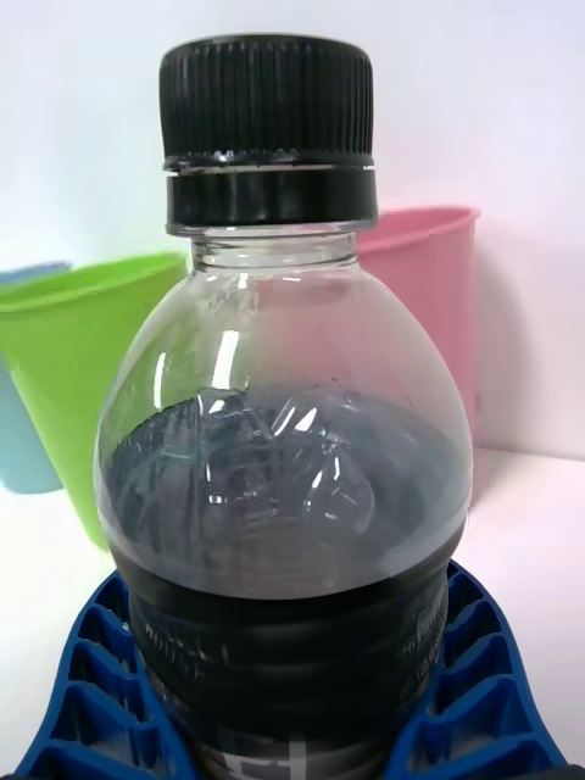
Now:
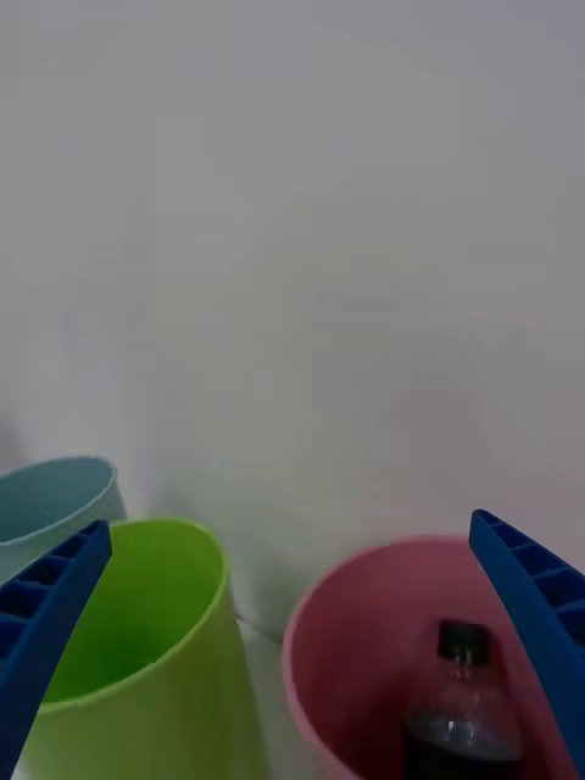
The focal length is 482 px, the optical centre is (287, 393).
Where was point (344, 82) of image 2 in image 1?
out of view
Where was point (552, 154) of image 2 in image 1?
out of view
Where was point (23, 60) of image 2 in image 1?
out of view
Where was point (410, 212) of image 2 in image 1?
out of view
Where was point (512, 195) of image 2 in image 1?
out of view
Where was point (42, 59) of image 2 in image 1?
out of view
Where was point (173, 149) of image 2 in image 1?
out of view
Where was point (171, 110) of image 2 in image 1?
out of view
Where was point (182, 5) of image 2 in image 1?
out of view
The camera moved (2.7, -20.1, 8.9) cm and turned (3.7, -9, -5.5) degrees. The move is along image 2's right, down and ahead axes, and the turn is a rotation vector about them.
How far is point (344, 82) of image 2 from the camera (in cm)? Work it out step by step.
In image 1: out of view, so can't triangulate
Estimated depth ≈ 27.0 cm
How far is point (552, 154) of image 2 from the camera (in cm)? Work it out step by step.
In image 1: out of view, so can't triangulate
Estimated depth ≈ 21.7 cm
